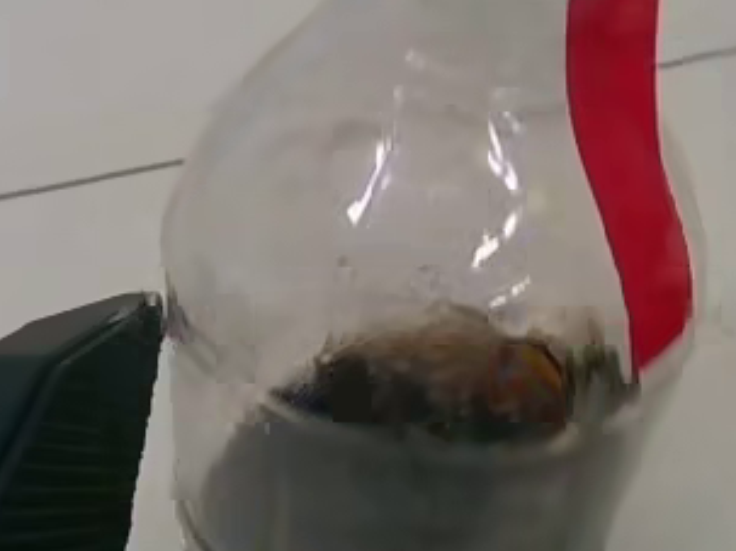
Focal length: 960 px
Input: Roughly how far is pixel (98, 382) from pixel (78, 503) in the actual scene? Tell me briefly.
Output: About 0.4 inches, straight-line.
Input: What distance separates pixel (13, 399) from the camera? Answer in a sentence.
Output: It's roughly 2.9 inches from the lens.
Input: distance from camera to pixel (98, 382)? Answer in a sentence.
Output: The camera is 3.3 inches from pixel (98, 382).
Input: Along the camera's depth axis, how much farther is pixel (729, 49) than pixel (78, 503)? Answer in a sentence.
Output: That's about 9.3 inches.
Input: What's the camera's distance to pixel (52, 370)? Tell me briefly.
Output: Somewhere near 3.0 inches.
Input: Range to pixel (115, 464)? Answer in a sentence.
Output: Its depth is about 3.5 inches.
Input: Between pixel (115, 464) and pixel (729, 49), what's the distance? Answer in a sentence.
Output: It's about 11.3 inches.
